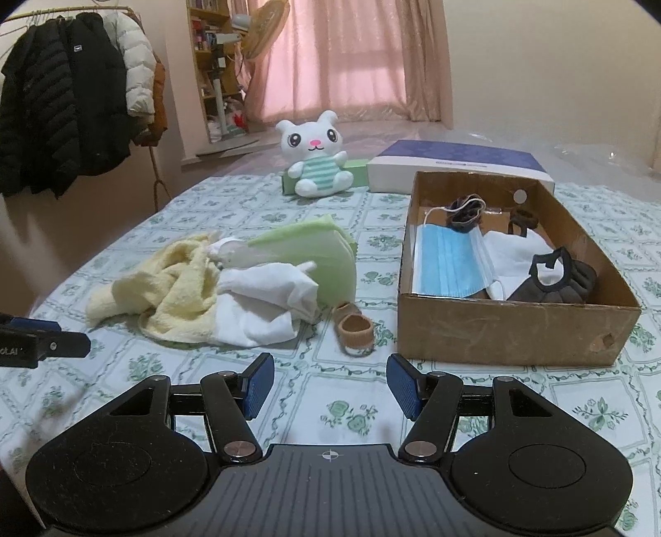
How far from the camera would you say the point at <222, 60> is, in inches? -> About 52.3 in.
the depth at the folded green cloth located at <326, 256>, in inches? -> It's 10.2 in away.
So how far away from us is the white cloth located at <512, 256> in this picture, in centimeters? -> Maybe 30.8 cm.
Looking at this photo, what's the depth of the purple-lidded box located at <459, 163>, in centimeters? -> Maybe 51.4 cm.
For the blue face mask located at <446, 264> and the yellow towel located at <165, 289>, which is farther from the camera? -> The blue face mask is deeper.
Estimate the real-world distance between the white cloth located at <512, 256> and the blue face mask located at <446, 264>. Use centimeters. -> It's about 8.1 cm.
